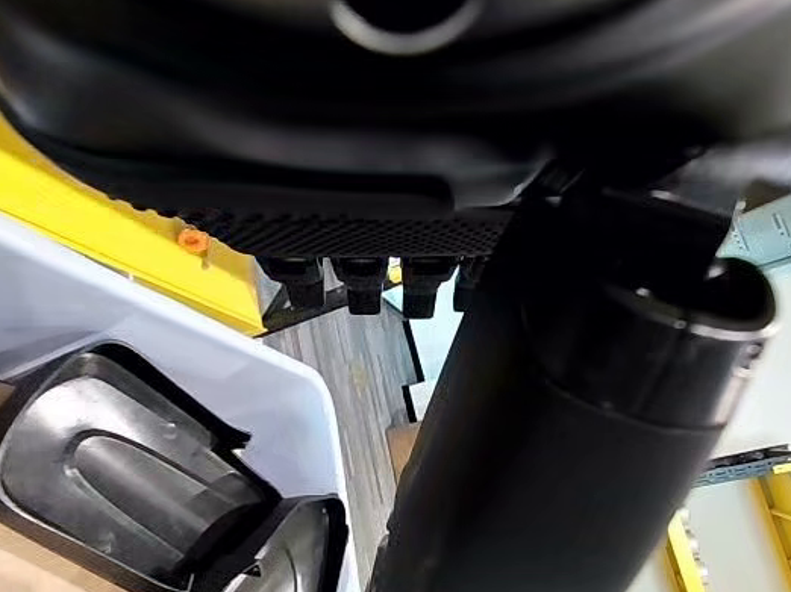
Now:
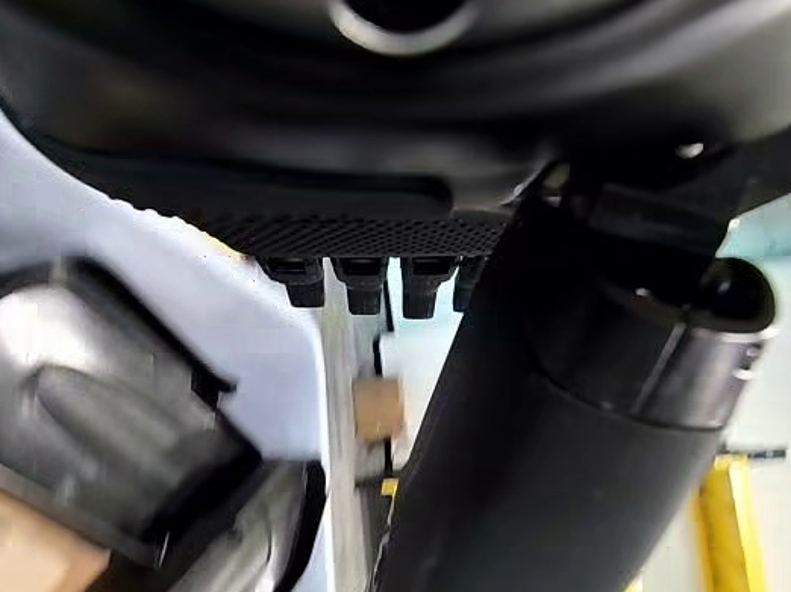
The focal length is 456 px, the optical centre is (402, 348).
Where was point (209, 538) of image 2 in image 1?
[233, 573]
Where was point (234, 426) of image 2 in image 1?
[251, 471]
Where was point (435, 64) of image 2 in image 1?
on the gripper
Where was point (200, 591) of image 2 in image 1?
out of view
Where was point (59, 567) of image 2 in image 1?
out of view
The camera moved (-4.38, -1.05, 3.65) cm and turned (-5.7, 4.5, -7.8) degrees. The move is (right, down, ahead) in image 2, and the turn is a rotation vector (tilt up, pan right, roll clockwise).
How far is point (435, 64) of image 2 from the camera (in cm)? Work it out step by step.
In image 1: it moves with the camera, so can't triangulate
Depth ≈ 4.4 cm
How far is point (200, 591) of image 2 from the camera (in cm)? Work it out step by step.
In image 1: out of view, so can't triangulate
Depth ≈ 28.2 cm
